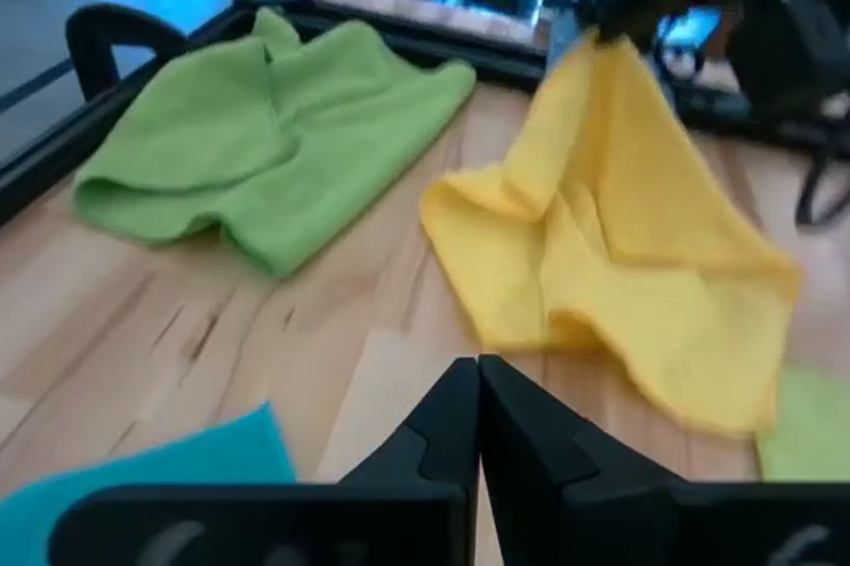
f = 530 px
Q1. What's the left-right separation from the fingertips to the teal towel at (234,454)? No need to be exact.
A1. left by 9 cm

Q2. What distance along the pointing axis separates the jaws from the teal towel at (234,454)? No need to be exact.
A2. roughly 9 cm

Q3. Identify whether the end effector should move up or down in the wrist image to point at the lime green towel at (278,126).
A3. up

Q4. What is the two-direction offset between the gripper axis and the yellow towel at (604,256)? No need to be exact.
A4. right by 11 cm, down by 5 cm

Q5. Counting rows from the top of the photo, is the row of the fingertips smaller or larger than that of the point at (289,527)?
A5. smaller

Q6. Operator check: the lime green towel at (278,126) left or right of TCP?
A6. left

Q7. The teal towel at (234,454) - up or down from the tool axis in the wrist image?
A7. down

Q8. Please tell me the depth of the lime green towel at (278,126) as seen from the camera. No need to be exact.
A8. roughly 40 cm

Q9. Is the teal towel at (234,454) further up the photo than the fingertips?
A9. no

